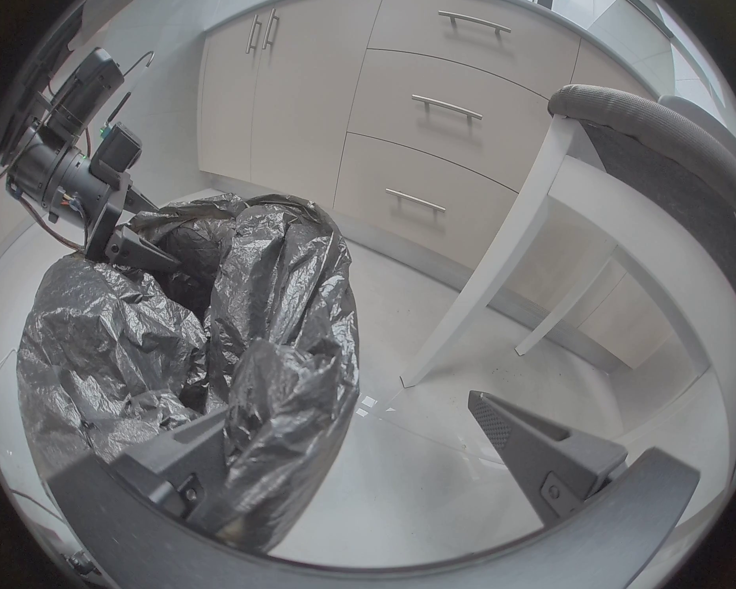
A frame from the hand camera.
- Which is nearer in depth, the spot at pixel [486, 130] or the spot at pixel [443, 205]? Return JSON.
- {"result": "spot at pixel [486, 130]"}
- What's the spatial distance between the spot at pixel [443, 205] and the spot at pixel [486, 130]? In centimeters, please. Return JSON.
- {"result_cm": 19.8}
- What is the depth value of the spot at pixel [326, 158]? In centimeters, please. Return JSON.
- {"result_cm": 49.4}
- For the spot at pixel [524, 206] and the spot at pixel [398, 398], which is farther from the camera? Return JSON.
- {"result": "spot at pixel [398, 398]"}
- Estimate depth: the spot at pixel [310, 158]. In centimeters, please. Return JSON.
- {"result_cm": 51.1}
- What's the distance to the spot at pixel [308, 140] from the camera position? In centimeters, please. Return JSON.
- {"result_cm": 48.0}
